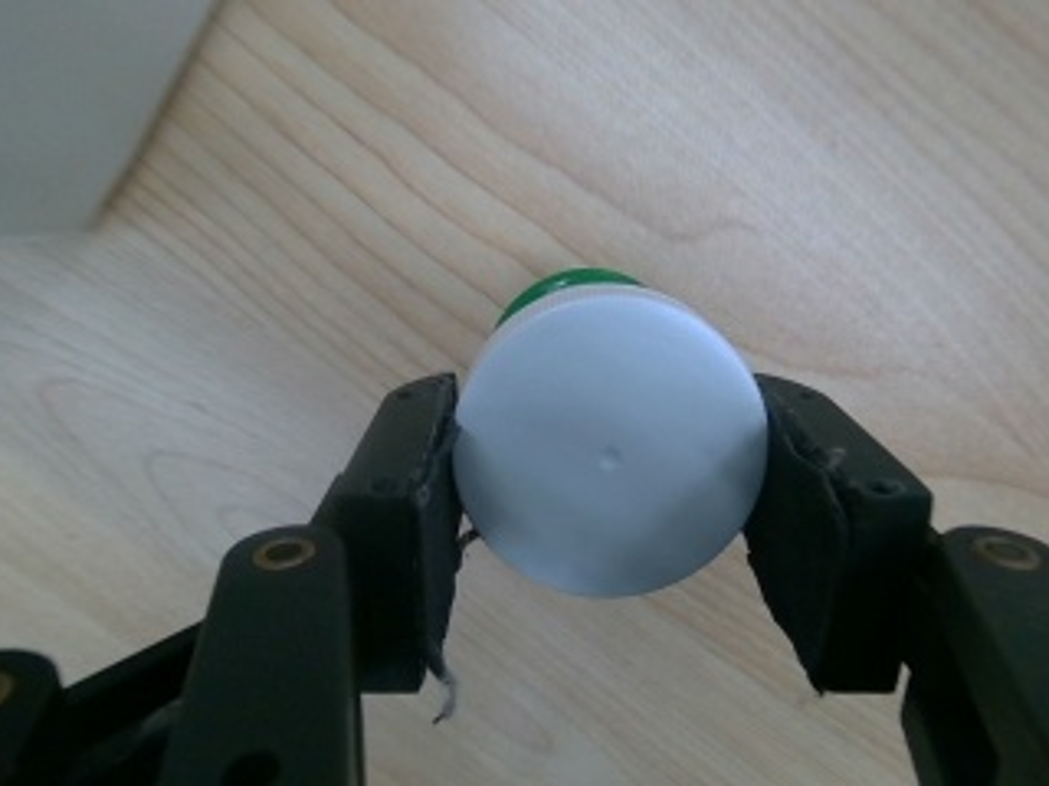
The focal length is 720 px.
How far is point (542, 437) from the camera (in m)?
0.089
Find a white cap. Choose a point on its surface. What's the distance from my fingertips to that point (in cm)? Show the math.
Where the fingertips would meet: pixel (599, 434), depth: about 11.2 cm
White cap: pixel (608, 453), depth: about 8.9 cm
Ahead = object depth - fingertip depth = 8.9 - 11.2 = -2.3 cm
Right of the fingertips: about -0.1 cm
Down from the fingertips: about 0.1 cm
Straight-line distance = sqrt(ahead^2 + right^2 + down^2) = sqrt((-2.3)^2 + (-0.1)^2 + 0.1^2) = 2.3 cm
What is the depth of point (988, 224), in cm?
15.5
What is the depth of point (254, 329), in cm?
16.1
